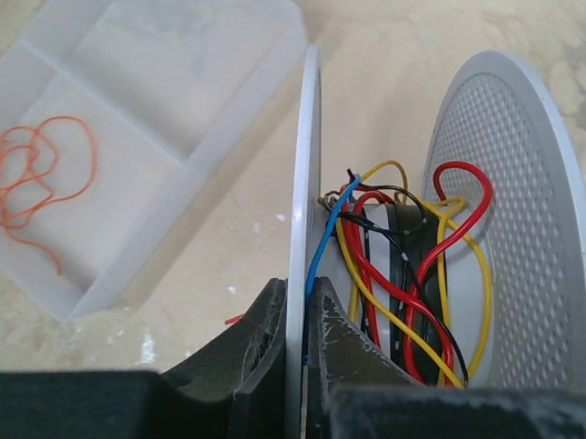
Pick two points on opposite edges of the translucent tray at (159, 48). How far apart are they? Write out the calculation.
Physical size: about 18.0 cm
Edges: (18, 40), (204, 182)
Size in the image = sqrt((204 - 18)^2 + (182 - 40)^2) = 234 px
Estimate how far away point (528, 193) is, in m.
0.13
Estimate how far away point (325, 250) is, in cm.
14.9
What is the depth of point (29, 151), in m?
0.41
